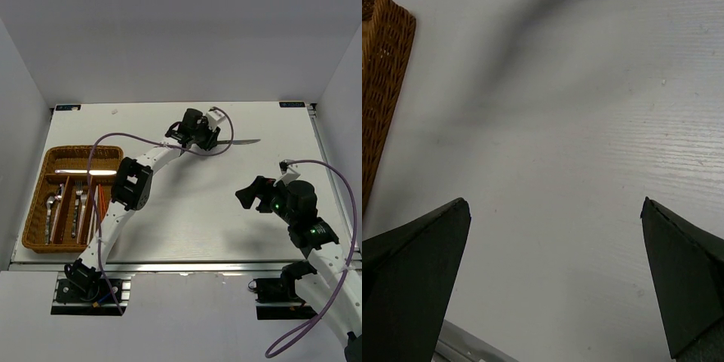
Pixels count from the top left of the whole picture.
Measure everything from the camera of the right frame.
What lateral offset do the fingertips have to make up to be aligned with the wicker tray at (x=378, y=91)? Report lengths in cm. left: 27.5 centimeters
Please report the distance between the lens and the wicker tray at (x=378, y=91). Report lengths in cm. 46.7 centimeters
